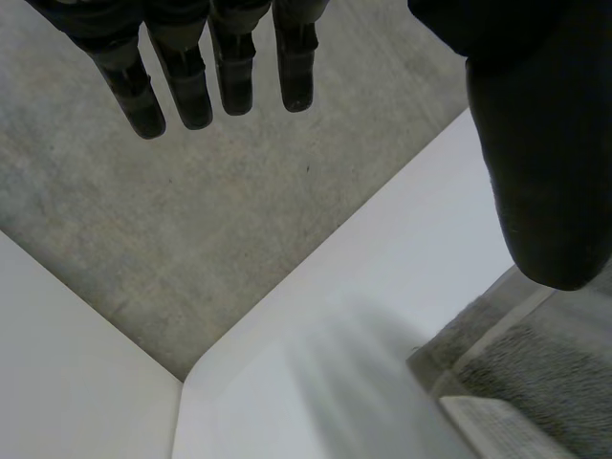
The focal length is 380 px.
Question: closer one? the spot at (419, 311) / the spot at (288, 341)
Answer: the spot at (419, 311)

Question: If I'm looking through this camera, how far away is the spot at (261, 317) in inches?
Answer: around 20.7 in

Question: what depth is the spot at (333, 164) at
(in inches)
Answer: around 22.6 in

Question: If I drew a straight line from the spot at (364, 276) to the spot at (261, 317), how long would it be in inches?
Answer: around 7.2 in

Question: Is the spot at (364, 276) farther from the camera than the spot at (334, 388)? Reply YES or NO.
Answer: YES

